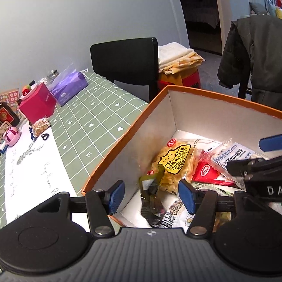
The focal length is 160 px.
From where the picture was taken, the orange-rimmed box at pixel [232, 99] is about 7.9 inches away.
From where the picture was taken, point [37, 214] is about 2.5 inches away.
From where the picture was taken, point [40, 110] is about 22.1 inches away.
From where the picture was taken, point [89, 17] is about 27.0 inches away.
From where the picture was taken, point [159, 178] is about 9.0 inches away.
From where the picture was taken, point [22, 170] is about 17.4 inches away.
